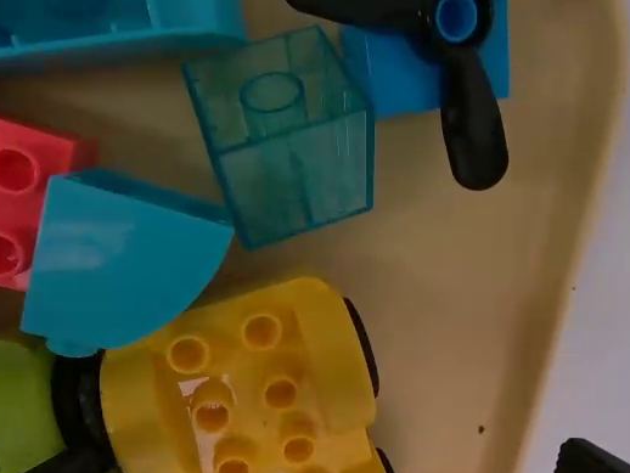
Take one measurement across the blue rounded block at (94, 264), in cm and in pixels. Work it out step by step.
Actual size ≈ 3.2 cm
Edge pixels: (34, 252), (205, 287)
Size in the image = √((205 − 34)² + (287 − 252)²) = 175 px
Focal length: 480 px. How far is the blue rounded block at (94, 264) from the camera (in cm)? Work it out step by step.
Distance = focal length × actual size ÷ size in the image = 480 × 3.2 ÷ 175 = 8.8 cm
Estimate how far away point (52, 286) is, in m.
0.090
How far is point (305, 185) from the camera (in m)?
0.104
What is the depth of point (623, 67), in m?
0.133
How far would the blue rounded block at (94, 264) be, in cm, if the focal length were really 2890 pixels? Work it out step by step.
Distance = focal length × actual size ÷ size in the image = 2890 × 3.2 ÷ 175 = 52.8 cm
